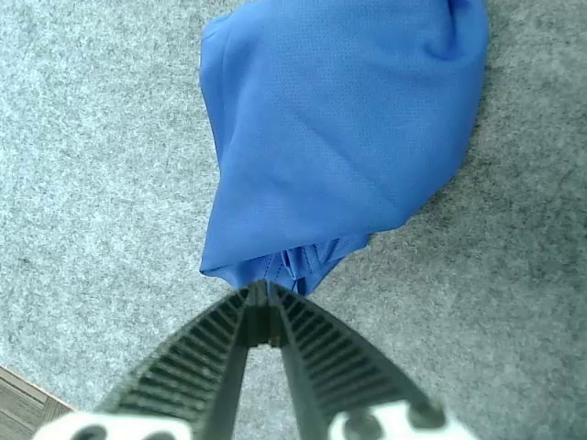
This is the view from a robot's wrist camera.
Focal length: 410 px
[INFO] camera depth of the spot at (348, 74): 17.7 cm
[INFO] the spot at (559, 85) depth (from camera): 21.6 cm
[INFO] measured depth of the spot at (370, 339): 23.6 cm
[INFO] the spot at (287, 218) camera distance: 20.5 cm
[INFO] greater camera distance (the spot at (359, 124), the spot at (202, 87)): the spot at (202, 87)
[INFO] sensor-to-spot at (562, 257) distance: 21.6 cm
